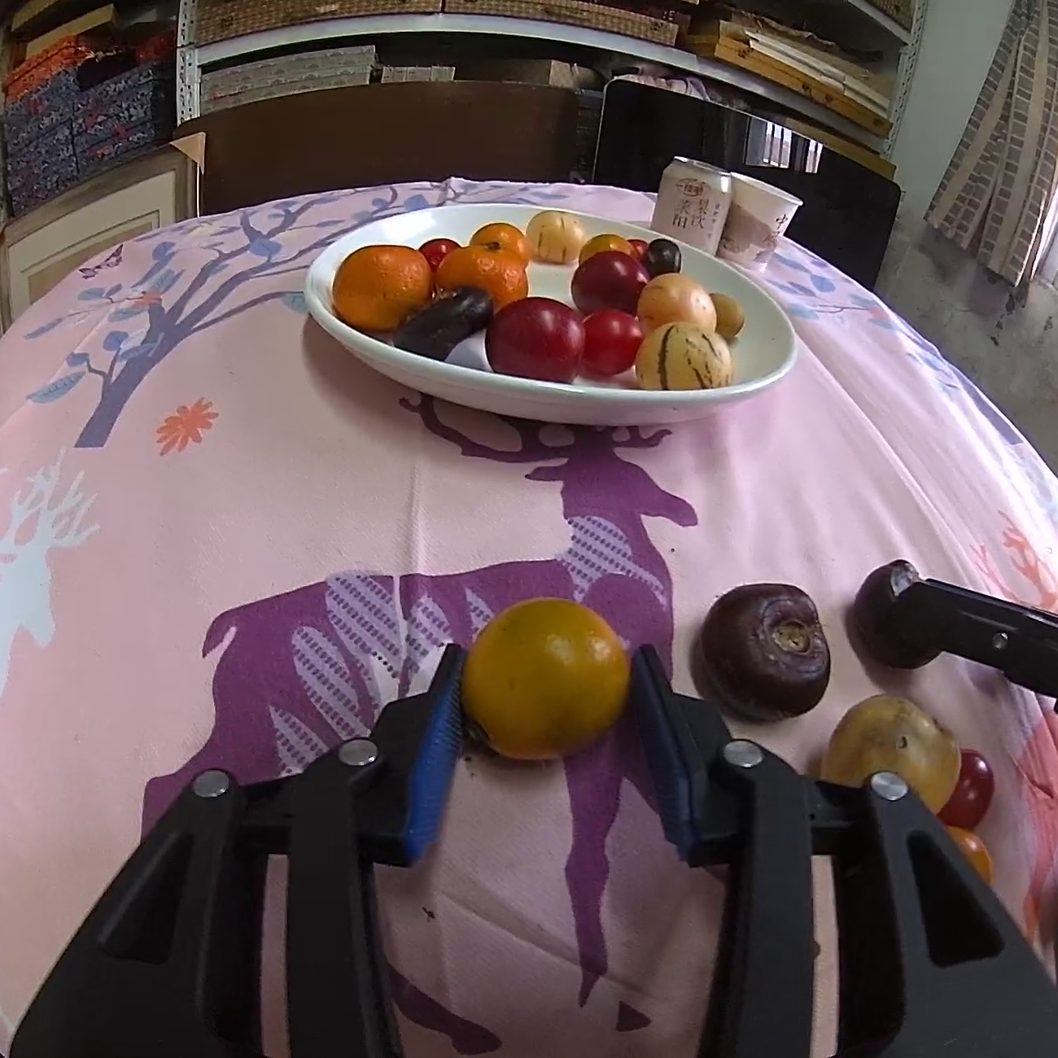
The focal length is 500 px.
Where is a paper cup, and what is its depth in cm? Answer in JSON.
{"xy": [759, 220], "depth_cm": 35.4}
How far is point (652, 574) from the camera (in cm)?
15.7
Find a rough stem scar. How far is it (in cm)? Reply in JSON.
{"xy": [793, 635], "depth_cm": 12.8}
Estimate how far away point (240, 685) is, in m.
0.113
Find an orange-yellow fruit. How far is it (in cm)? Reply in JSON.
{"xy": [546, 678], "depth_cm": 10.1}
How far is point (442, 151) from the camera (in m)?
0.823
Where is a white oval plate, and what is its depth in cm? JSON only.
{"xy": [759, 383], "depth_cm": 17.6}
